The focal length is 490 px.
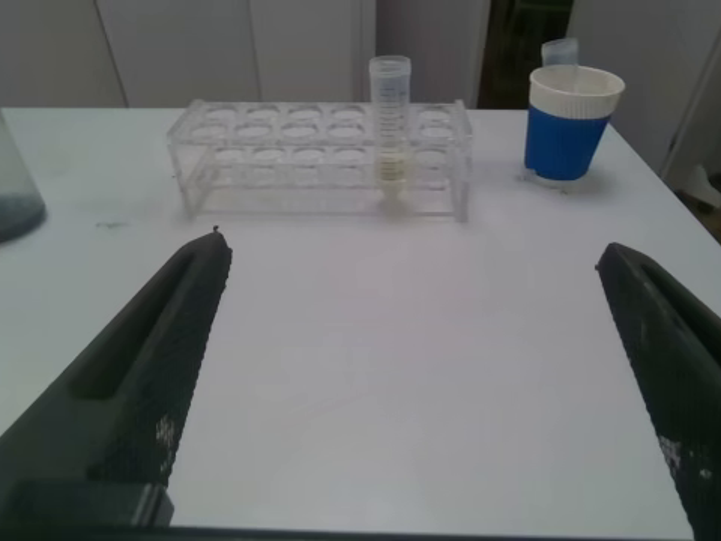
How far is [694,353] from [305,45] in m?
1.21

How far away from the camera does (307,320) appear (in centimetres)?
32.4

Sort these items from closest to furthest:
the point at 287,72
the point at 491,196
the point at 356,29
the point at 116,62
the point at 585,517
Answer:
the point at 585,517, the point at 491,196, the point at 356,29, the point at 287,72, the point at 116,62

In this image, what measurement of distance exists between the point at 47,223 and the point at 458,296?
0.35m

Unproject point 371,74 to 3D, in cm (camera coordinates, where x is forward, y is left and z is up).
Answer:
(36.3, -0.9, 14.6)

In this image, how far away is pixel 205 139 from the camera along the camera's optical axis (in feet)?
1.29

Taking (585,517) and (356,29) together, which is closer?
(585,517)

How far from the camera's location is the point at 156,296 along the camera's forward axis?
9.7 centimetres

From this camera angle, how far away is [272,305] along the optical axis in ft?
1.10

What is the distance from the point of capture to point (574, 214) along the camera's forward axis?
16.34 inches

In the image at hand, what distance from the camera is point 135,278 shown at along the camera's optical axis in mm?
361

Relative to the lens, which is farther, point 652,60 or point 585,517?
point 652,60

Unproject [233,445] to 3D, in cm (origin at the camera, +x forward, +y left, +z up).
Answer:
(25.6, 6.6, -9.2)

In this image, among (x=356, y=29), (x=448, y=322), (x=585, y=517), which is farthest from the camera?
(x=356, y=29)

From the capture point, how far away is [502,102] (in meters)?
2.44

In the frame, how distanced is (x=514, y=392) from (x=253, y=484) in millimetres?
150

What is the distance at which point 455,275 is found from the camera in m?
0.35

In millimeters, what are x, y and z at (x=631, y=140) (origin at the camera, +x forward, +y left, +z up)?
(1540, -873, 417)

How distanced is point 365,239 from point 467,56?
3.107ft

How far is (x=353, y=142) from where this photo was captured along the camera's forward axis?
1.286ft

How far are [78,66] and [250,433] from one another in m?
1.43

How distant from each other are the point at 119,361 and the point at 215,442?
0.19 m
